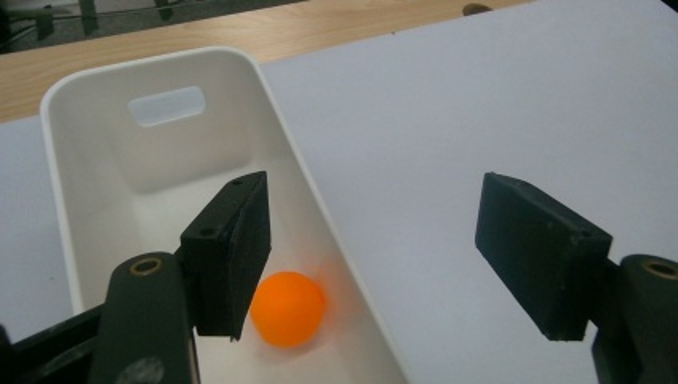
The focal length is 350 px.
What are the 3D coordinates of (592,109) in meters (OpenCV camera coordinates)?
(0.255, -0.083, 0.346)

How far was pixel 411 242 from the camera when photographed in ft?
0.834

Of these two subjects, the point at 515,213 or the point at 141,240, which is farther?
the point at 141,240

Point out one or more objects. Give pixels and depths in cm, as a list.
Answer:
- white plastic bin (96,168): 20.3 cm
- orange ball (288,309): 19.8 cm

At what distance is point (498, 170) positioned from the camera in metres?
0.296

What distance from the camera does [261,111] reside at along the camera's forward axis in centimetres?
19.2

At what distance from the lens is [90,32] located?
4.006ft

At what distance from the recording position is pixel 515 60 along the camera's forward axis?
1.209ft

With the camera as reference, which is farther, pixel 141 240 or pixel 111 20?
pixel 111 20

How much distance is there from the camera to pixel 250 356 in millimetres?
210

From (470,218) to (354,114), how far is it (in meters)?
0.132

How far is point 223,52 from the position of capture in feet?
0.613

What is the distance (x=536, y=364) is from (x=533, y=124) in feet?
0.697

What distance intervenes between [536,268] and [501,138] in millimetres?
264

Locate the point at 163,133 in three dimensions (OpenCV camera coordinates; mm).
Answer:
(-110, -37, 217)

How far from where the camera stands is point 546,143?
1.042 ft

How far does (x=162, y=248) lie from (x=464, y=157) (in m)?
0.246

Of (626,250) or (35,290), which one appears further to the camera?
(626,250)
